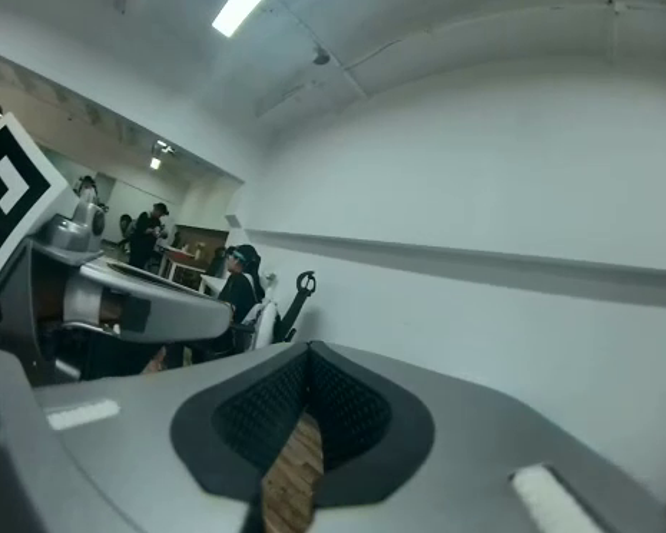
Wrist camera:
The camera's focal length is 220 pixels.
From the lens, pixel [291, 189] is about 2.23 m away.
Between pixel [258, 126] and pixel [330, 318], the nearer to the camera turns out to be pixel [330, 318].
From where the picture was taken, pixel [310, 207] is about 1.98 m away.
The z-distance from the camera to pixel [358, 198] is 1.64 m.
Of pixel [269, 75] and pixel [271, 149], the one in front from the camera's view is pixel [269, 75].
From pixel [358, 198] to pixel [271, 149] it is 2.00 m.
